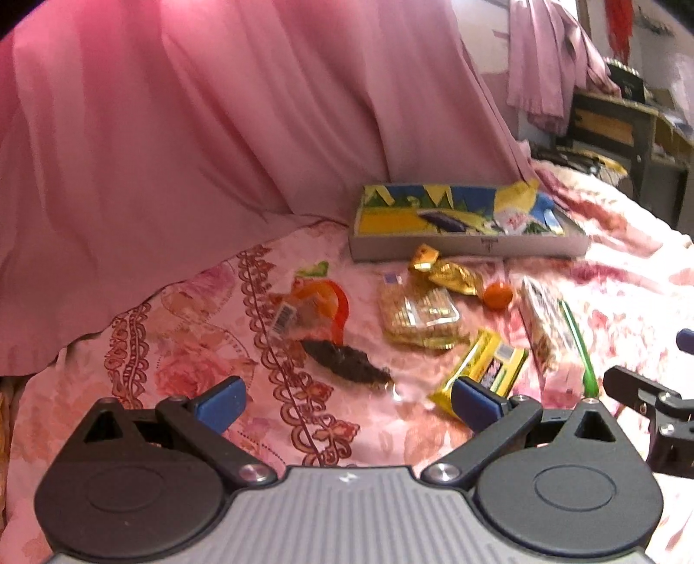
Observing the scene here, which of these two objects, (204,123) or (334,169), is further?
(334,169)

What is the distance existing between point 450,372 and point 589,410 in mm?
193

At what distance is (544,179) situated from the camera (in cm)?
55.4

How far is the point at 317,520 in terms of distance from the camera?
4.7 cm

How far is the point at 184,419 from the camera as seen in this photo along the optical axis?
80mm

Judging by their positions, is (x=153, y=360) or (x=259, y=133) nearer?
(x=153, y=360)

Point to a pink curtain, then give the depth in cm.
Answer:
(216, 108), 40.1 cm

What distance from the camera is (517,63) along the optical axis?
0.626 m

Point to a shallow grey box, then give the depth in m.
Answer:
[466,247], 0.392 m

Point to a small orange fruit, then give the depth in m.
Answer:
(497, 296), 0.323 m

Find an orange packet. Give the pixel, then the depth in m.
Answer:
(310, 303), 0.304 m

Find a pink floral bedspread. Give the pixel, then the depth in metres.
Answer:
[195, 329], 0.325 metres

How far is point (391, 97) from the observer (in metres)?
0.495

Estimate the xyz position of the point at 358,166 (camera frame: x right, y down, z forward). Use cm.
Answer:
(1.9, -26.1, 58.5)

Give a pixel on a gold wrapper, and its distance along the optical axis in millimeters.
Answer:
[453,273], 347 millimeters

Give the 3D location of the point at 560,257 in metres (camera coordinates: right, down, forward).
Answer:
(0.298, -0.063, 0.381)

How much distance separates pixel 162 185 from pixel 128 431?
0.511 meters

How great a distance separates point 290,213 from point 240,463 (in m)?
0.535

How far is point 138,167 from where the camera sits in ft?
1.347

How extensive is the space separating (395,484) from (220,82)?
20.12 inches

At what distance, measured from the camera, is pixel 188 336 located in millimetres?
314

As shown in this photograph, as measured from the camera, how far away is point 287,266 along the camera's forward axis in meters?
0.406

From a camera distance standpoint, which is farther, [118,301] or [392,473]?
[118,301]
